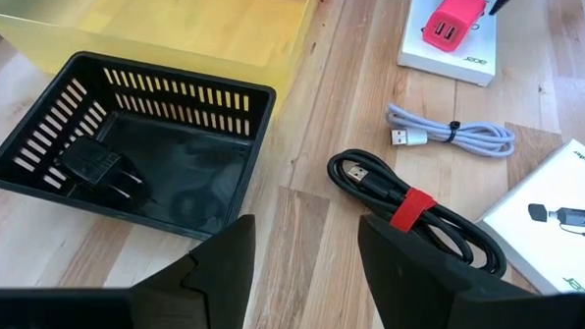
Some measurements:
Swinging the camera right or left: which one points it more at the black basket at (182, 119)?
Answer: left
Of left or right, which half of the picture lacks the black basket at (182, 119)?
Answer: right
